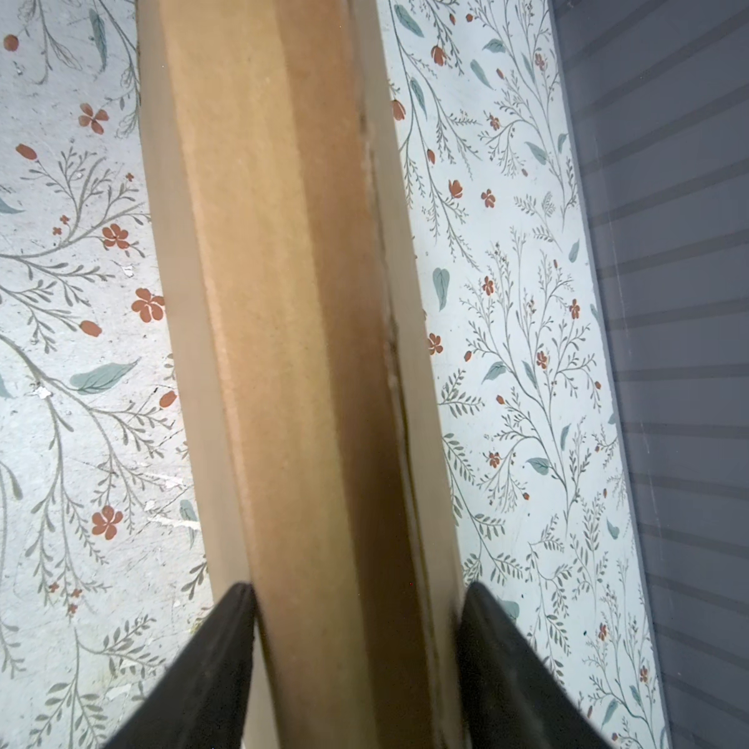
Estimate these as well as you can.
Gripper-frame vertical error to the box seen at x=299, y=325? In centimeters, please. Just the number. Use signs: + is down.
-5.9
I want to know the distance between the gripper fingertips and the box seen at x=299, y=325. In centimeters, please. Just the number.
6.0
